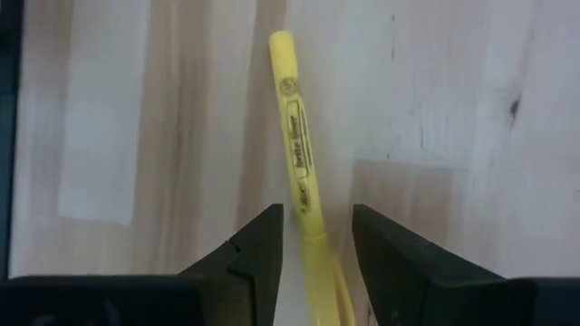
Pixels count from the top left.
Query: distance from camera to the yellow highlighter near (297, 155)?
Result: 11.0cm
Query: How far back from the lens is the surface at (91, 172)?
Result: 12.5cm
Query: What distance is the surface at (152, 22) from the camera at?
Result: 12.1cm
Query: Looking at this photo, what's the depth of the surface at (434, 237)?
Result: 11.5cm
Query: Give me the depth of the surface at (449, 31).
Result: 11.2cm
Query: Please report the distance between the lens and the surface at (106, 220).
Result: 12.5cm
